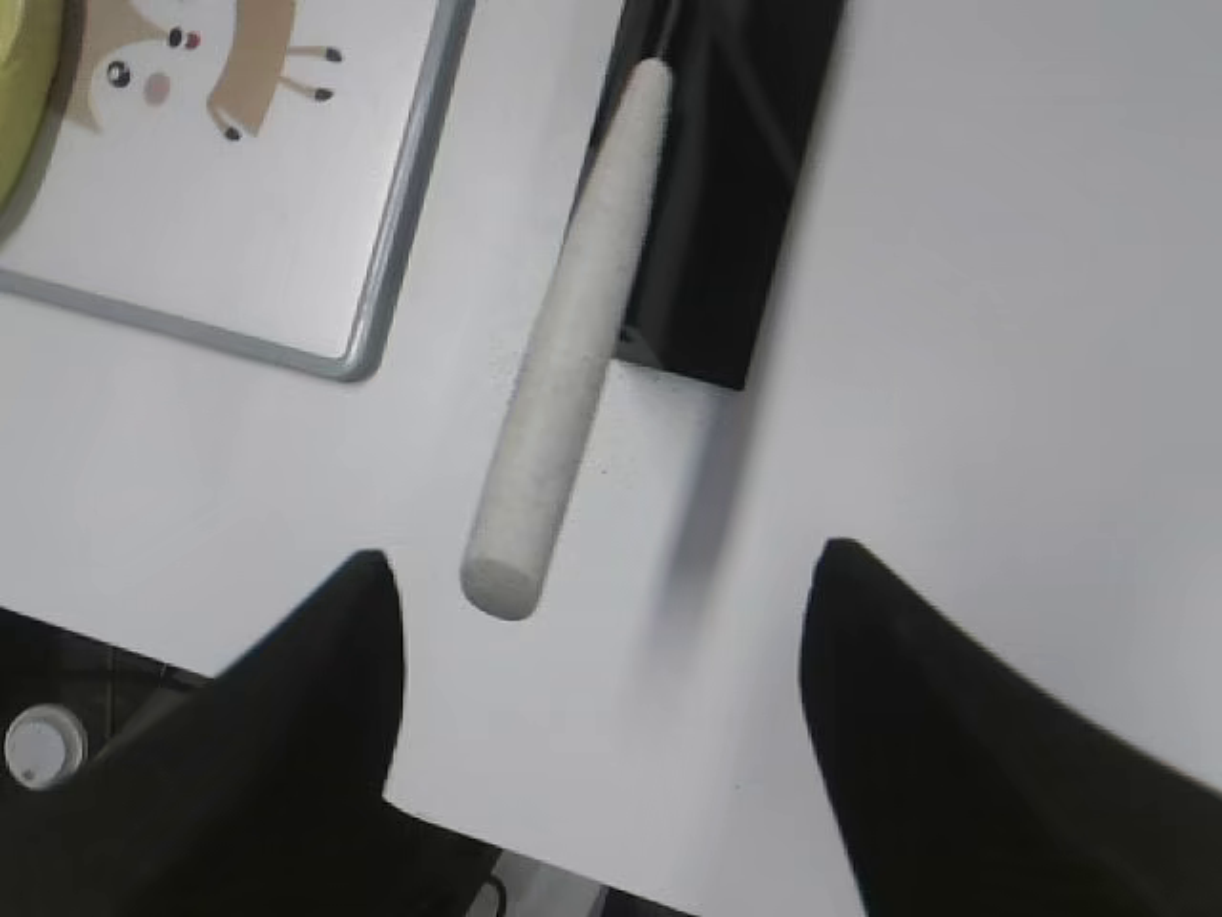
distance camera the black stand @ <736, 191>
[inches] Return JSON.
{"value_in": 13.4}
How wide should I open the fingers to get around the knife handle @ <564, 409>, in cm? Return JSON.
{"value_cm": 1.8}
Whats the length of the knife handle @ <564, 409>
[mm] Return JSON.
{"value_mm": 130}
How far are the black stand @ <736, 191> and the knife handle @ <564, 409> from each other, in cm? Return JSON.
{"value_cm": 17.0}
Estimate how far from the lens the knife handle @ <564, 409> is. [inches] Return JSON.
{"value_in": 7.9}
